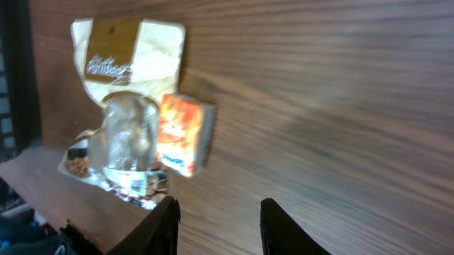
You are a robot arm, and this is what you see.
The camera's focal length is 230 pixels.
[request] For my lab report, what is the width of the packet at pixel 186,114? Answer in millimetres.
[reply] Close to 53 mm.
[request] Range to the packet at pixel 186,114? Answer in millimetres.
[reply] Maybe 215 mm.
